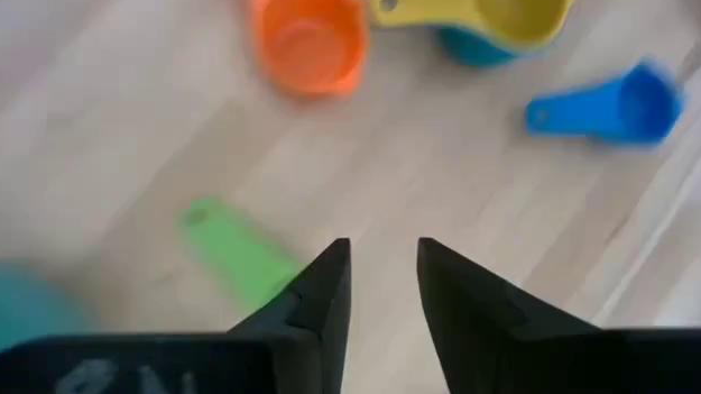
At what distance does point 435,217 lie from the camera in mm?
302

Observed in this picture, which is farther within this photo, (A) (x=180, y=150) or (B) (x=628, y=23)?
(B) (x=628, y=23)

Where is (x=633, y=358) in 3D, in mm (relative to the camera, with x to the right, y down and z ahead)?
(28, 16, 36)

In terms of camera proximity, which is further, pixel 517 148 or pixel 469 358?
pixel 517 148

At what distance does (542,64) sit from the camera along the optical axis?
317 mm

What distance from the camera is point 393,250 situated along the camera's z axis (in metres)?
0.296

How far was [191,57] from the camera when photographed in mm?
256

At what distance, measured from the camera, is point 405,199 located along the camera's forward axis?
0.296 m

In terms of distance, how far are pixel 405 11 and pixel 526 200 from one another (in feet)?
0.625

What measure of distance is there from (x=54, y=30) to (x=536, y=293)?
42.2cm

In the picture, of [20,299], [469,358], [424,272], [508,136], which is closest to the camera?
[469,358]

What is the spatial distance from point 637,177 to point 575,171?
0.233ft

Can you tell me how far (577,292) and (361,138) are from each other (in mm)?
248

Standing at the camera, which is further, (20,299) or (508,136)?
(508,136)

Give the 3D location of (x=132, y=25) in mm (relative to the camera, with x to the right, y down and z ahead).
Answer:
(-149, -117, 247)

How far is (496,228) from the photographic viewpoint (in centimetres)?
31.5

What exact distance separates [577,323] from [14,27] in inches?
13.10

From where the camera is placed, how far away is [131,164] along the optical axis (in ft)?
0.823

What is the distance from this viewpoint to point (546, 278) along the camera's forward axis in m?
0.329

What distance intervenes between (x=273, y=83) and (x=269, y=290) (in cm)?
14.9

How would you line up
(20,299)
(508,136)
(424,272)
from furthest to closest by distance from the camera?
1. (508,136)
2. (20,299)
3. (424,272)

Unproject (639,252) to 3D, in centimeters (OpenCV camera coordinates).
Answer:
(28.0, 5.3, 34.9)

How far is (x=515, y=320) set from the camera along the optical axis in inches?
2.41
